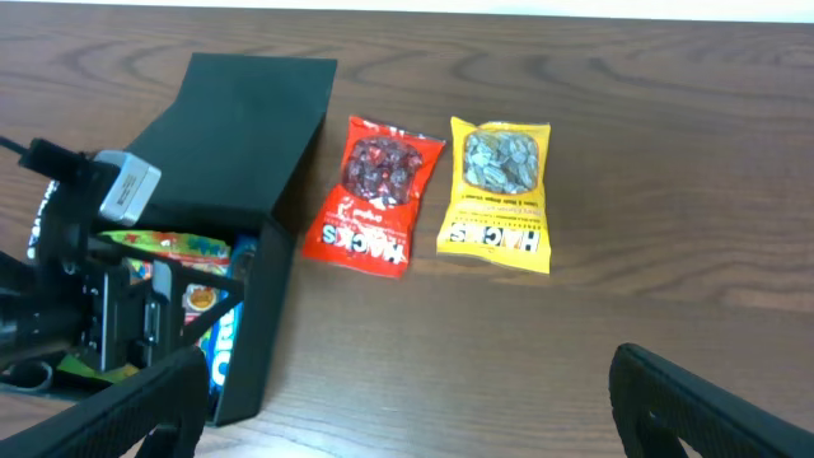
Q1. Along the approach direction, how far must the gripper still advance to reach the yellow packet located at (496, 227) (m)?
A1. Approx. 0.307 m.

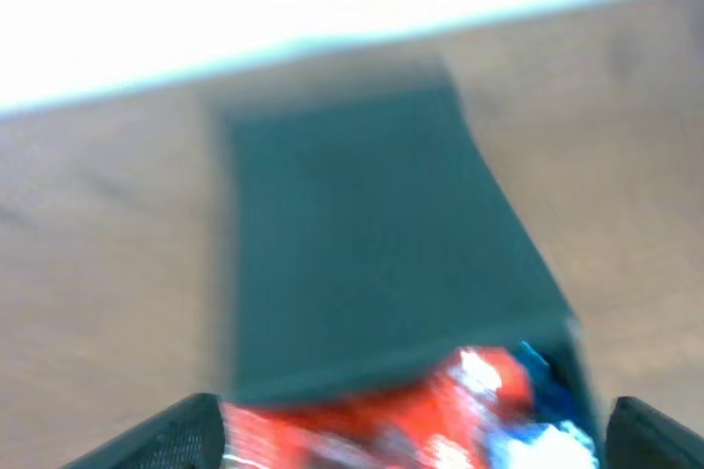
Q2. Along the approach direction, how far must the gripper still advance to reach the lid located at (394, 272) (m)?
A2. Approx. 0.203 m.

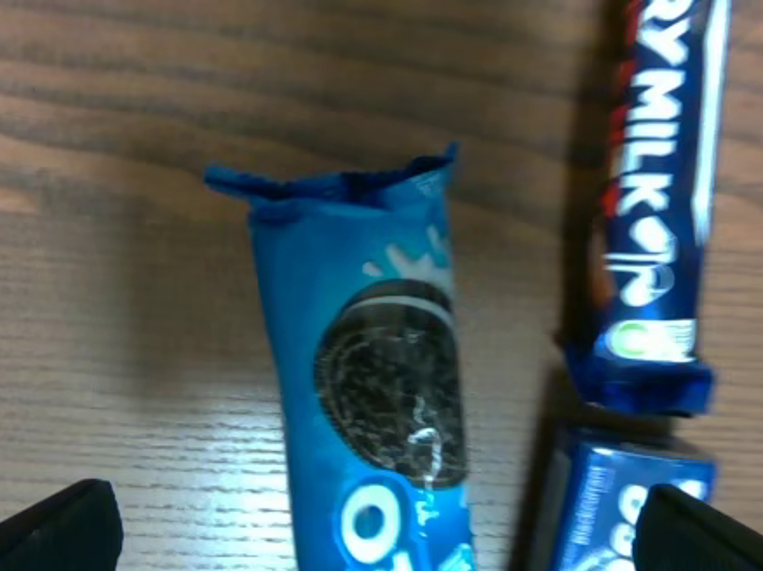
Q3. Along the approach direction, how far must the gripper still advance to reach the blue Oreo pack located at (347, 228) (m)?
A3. Approx. 0.033 m.

